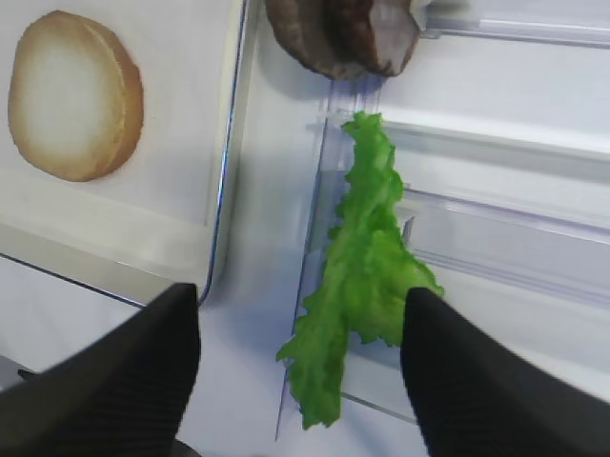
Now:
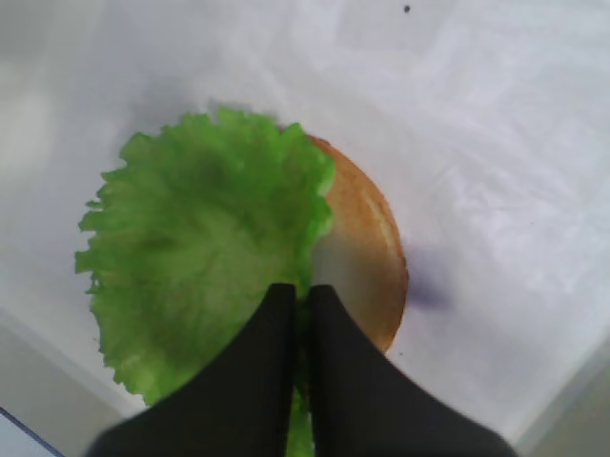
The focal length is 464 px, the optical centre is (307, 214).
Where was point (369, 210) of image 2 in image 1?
[90, 32]
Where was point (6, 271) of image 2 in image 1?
out of view
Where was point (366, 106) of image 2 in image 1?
out of view
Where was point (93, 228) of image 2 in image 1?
out of view
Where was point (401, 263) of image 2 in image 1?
[122, 56]
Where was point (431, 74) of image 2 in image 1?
out of view
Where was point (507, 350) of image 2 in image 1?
[199, 85]
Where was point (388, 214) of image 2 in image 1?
[110, 35]
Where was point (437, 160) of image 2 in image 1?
out of view
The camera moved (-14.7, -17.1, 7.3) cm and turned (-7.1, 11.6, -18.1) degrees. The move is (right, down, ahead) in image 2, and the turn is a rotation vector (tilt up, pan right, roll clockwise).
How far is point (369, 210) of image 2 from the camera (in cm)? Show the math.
In image 1: (90, 32)
Lens distortion: small
With the camera's turn undone = (90, 32) rotated by (7.1, -11.6, 18.1) degrees = (36, -153)
Shift in y = -153 − 210 = -363 px
Pixels from centre = -153 − 214 = -367 px
Depth = (focal length × move down − pixels from centre × move ahead) ÷ shift = (464 × (-17.1) − (-367) × 7.3) ÷ (-363) = (-7934.4 − (-2679.1)) ÷ (-363) = -5255.3 ÷ (-363) = 14.5 cm
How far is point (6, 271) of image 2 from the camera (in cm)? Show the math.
In image 1: out of view, so can't triangulate
Depth ≈ 20.6 cm
